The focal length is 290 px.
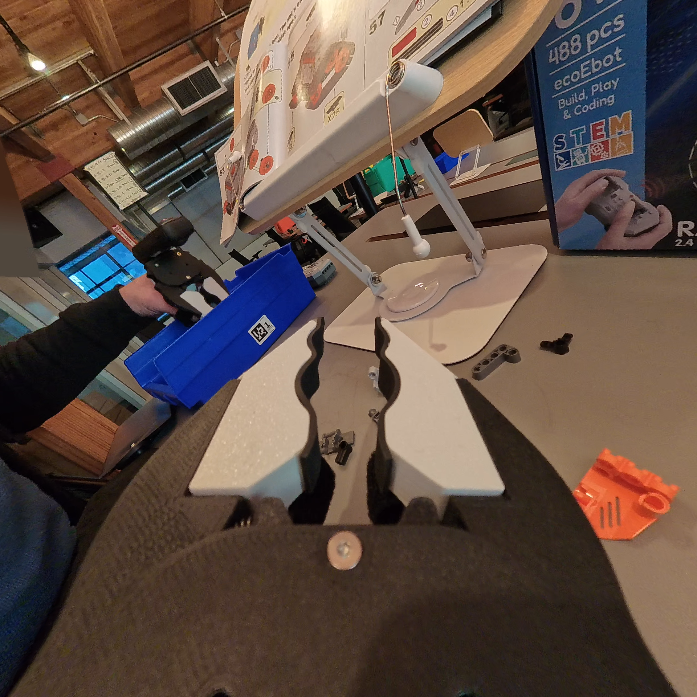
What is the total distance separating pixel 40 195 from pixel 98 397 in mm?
2879

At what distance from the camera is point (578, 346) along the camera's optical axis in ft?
0.601

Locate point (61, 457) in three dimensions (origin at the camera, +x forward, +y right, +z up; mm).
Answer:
(554, -543, -207)

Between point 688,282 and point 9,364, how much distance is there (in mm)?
739

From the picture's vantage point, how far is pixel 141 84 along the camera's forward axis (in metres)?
3.811

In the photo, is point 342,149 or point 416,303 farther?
point 416,303

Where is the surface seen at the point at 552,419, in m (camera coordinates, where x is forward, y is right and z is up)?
(0.159, 0.111, -0.038)

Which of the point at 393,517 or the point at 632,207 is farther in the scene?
the point at 632,207

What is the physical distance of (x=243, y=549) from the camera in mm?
49

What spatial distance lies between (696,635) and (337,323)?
349mm

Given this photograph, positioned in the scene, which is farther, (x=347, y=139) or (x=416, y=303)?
(x=416, y=303)

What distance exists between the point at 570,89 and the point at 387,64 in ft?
0.391

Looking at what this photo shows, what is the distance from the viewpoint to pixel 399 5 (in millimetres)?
168

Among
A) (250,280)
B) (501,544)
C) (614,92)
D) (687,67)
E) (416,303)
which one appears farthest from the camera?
(250,280)

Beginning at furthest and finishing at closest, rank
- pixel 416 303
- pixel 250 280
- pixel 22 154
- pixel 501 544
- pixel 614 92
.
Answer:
pixel 22 154
pixel 250 280
pixel 416 303
pixel 614 92
pixel 501 544

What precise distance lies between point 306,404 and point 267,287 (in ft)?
1.338

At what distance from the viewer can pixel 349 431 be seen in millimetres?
236

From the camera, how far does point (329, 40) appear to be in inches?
8.31

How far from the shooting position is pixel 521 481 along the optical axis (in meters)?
0.065

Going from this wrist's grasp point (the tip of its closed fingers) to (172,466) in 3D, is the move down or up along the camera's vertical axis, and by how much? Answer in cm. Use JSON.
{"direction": "down", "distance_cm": 4.2}

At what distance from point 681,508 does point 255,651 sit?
0.156 meters

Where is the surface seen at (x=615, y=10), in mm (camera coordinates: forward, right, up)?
(152, 139, 176)

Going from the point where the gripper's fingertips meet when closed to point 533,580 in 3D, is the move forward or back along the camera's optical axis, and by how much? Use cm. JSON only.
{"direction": "back", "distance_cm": 10.6}

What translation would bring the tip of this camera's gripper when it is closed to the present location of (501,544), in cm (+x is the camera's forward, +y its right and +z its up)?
(-9.9, 2.8, -5.1)

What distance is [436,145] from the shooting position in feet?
9.166

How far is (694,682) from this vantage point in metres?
0.084

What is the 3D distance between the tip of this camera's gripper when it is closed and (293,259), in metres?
0.380
